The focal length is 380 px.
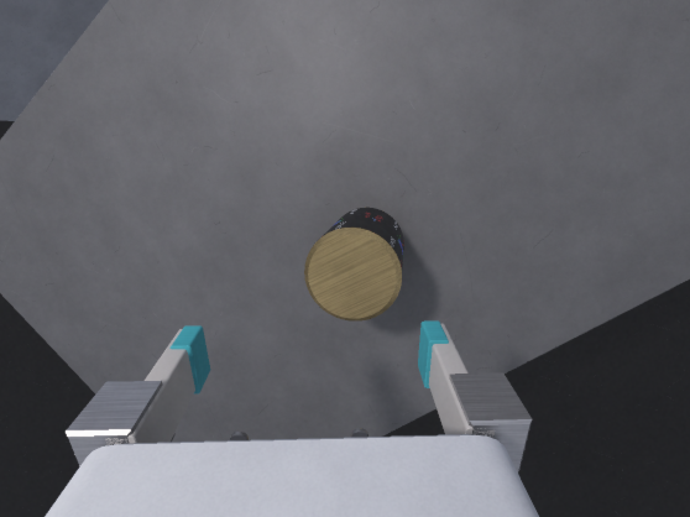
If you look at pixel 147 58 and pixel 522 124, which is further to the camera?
pixel 147 58

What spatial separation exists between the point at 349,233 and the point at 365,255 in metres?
0.020

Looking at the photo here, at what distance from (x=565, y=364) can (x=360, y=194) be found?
978 mm

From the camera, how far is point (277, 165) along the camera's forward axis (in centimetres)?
37.7

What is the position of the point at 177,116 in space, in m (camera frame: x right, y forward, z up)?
(-0.167, 0.381, 0.141)

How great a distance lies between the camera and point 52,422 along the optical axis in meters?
1.448

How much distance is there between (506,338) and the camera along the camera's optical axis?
38.7 centimetres

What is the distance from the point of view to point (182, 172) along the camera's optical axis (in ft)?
1.299

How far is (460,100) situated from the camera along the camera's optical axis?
33.5cm

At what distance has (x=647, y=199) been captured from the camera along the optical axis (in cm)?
33.2

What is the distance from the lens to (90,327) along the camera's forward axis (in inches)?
18.54

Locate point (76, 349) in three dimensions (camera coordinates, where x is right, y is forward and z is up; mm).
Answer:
(-346, 485, -117)

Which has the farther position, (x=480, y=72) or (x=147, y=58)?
(x=147, y=58)

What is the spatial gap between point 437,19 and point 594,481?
138.3cm

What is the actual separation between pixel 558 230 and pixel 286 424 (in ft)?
1.225

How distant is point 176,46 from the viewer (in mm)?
363

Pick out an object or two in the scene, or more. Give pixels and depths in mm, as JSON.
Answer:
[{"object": "can", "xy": [356, 265], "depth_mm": 276}]
